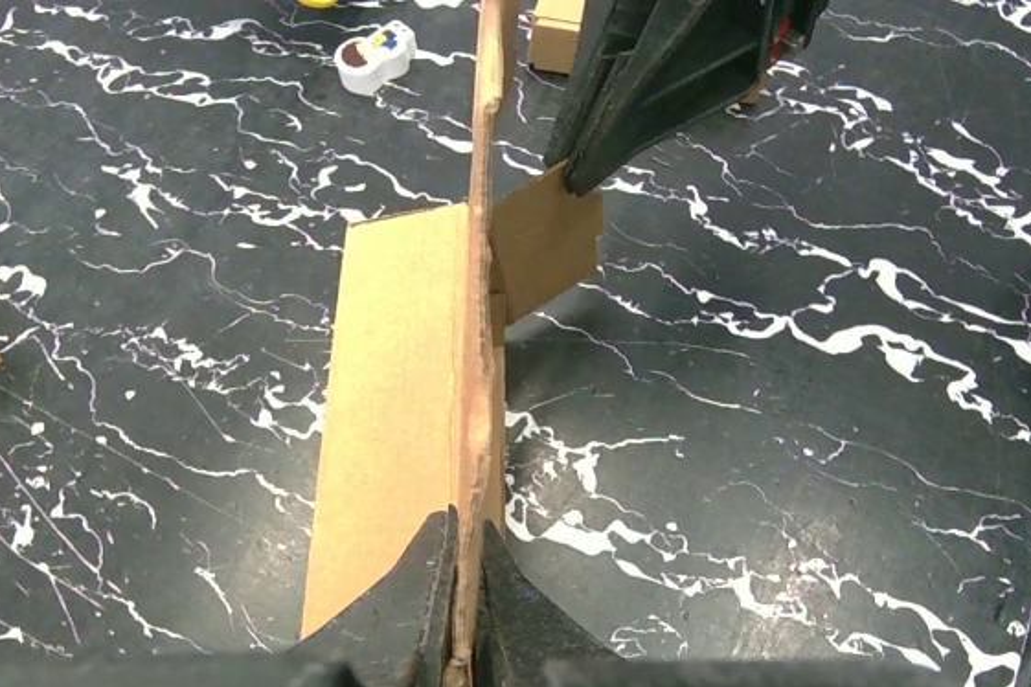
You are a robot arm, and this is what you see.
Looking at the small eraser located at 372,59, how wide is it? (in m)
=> 0.029 metres.
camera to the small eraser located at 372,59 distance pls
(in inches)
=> 16.7 inches.
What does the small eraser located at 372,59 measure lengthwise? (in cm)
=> 4.9 centimetres.
